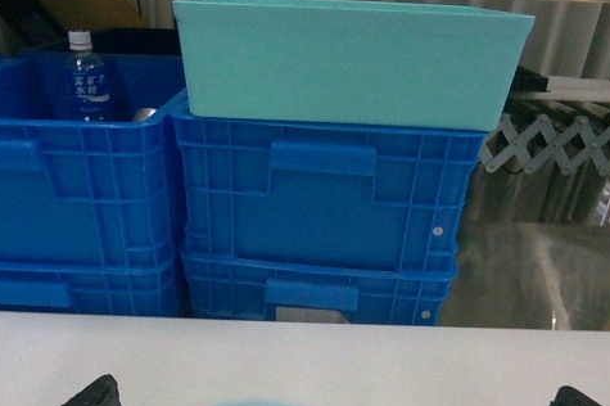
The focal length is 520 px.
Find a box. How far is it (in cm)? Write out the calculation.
Location: (266, 57)
Opposite edges: (182, 53), (513, 70)
Size in pixels = √((513 - 182)² + (70 - 53)²) = 331 px
Actual size ≈ 29.8 cm
Depth = focal length · actual size / size in pixels = 520 · 29.8 / 331 = 46.8 cm
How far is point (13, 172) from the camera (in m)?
0.500
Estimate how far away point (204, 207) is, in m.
0.553
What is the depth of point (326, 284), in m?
0.580
